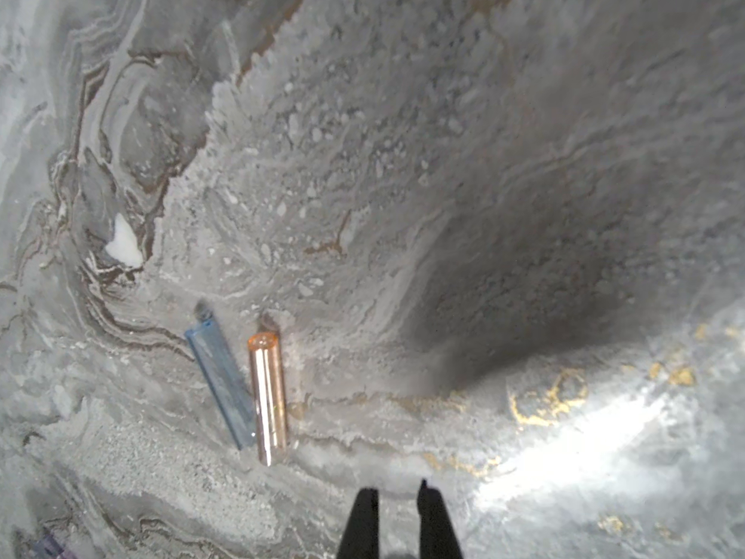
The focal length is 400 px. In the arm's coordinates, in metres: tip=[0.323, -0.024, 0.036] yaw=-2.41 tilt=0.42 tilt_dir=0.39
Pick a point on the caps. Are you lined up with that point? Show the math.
Caps: pixel (268, 409)
Spot straight below the gripper: (450, 437)
Error right in the picture ≈ -0.066 m
Error up in the picture ≈ -0.006 m (as if seen from straight overhead; perspective puts the point's pixel above the landing spot)
Picture right, in the arm's axes = (cos(yaw), sin(yaw)) = (cos(-2.41), sin(-2.41)) = (-0.744, -0.668)
Picture up, in the arm's axes = (-sin(yaw), cos(yaw)) = (0.668, -0.744)
Move = error right × picture right + error up × picture up = -0.066 × (-0.744, -0.668) + (-0.006) × (0.668, -0.744) = (0.045, 0.049) m
Goal = tip + move = (0.323, -0.024) + (0.045, 0.049) = (0.368, 0.025) m
Length of the move = √(0.045² + 0.049²) = 0.067 m
Lined up (within 0.02 m)? 0.067 ≥ 0.02, so no
